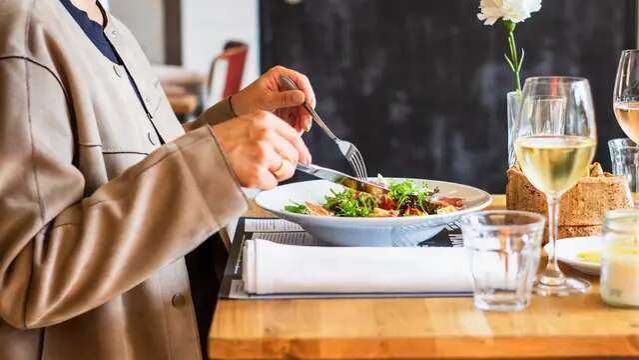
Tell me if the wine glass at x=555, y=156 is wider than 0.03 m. yes
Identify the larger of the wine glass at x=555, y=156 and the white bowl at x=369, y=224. the white bowl
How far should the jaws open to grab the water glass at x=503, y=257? 0.07 m
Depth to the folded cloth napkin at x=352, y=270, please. 1.45 m
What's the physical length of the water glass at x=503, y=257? 0.09 m
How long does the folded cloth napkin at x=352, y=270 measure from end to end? 0.22 m
